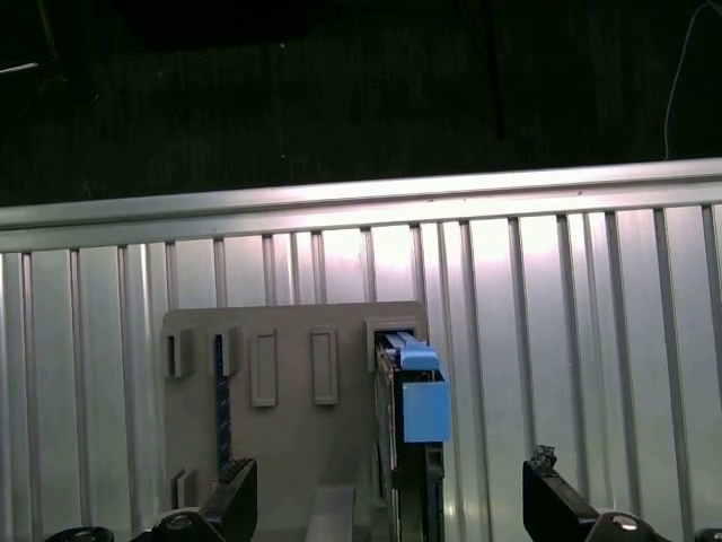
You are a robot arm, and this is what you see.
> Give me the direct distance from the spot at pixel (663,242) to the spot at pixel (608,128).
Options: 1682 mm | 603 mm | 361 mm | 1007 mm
1007 mm
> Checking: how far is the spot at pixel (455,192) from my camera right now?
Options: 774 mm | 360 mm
360 mm
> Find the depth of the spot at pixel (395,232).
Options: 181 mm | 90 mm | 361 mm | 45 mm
361 mm
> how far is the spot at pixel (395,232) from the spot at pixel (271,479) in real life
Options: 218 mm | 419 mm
218 mm
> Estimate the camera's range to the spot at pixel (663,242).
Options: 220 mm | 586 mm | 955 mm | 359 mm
359 mm
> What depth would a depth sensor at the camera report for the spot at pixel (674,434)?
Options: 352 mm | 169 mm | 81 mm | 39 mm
352 mm
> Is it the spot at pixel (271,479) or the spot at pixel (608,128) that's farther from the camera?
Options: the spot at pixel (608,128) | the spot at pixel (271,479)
the spot at pixel (608,128)
